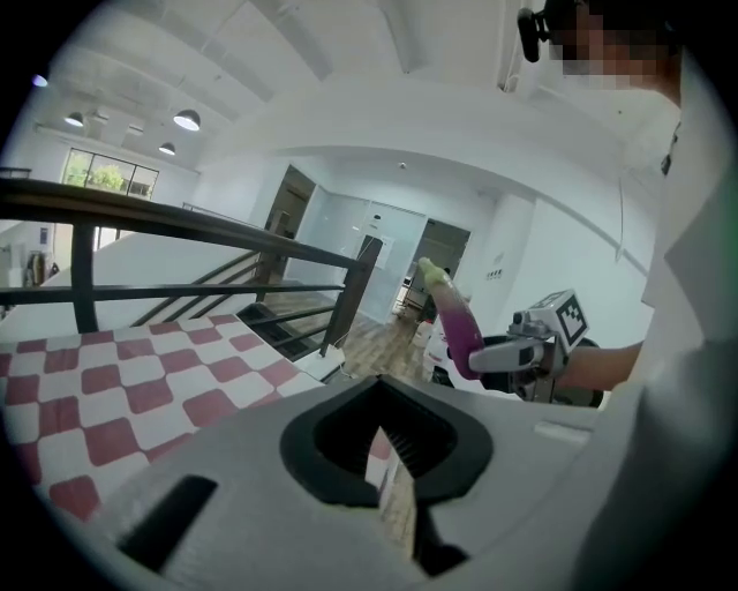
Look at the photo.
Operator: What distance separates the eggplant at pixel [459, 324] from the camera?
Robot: Approximately 0.20 m
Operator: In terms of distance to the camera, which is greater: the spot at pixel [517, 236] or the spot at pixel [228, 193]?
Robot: The spot at pixel [228, 193]
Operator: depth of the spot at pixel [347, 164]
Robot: Approximately 3.59 m
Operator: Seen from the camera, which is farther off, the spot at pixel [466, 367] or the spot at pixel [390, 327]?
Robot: The spot at pixel [390, 327]
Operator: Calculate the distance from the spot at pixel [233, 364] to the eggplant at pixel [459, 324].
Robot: Approximately 0.46 m
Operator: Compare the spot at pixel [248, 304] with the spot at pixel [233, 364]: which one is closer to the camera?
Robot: The spot at pixel [233, 364]
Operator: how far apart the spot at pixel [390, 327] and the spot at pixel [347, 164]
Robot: Approximately 3.93 m
